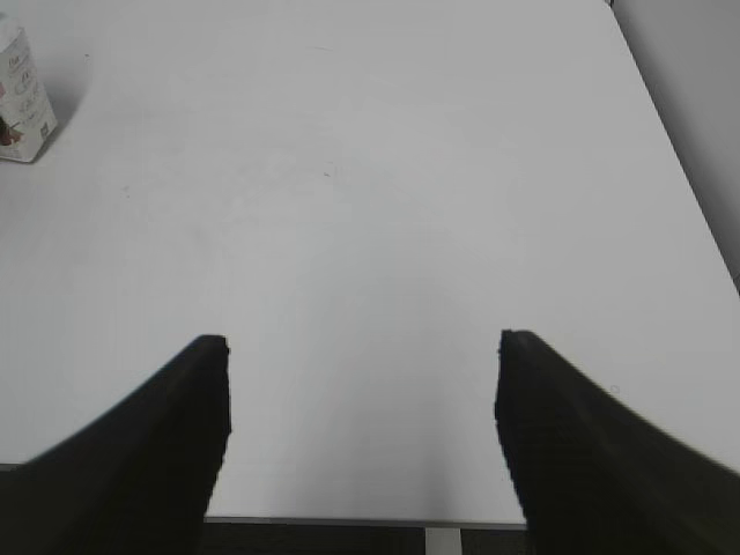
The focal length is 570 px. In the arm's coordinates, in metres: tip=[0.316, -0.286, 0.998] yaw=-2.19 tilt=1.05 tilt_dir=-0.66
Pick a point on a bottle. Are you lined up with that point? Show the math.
Bottle: at (23, 97)
Where the gripper would land if lowered vertically: (329, 553)
Offset right in the image ≈ -0.228 m
Offset up in the image ≈ 0.288 m
Image right, in the arm's axes = (cos(yaw), sin(yaw)) = (cos(-2.19), sin(-2.19)) = (-0.580, -0.814)
Image up, in the arm's axes = (-sin(yaw), cos(yaw)) = (0.814, -0.580)
Move = offset right · image right + offset up · image up = -0.228 · (-0.580, -0.814) + 0.288 · (0.814, -0.580) = (0.367, 0.019) m
Goal = tip + move = (0.316, -0.286) + (0.367, 0.019) = (0.683, -0.267) m
Length of the move = √(0.367² + 0.019²) = 0.367 m
Lined up (within 0.02 m)? 0.367 ≥ 0.02, so no
